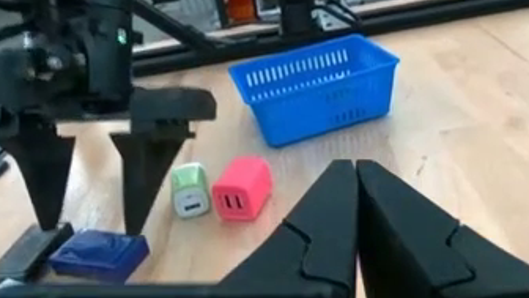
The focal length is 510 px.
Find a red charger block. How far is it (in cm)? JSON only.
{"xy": [243, 186], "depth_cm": 37.9}
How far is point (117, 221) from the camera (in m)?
0.421
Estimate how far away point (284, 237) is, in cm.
7.0
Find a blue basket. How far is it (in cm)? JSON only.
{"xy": [317, 89], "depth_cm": 47.0}
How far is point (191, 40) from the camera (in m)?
0.750
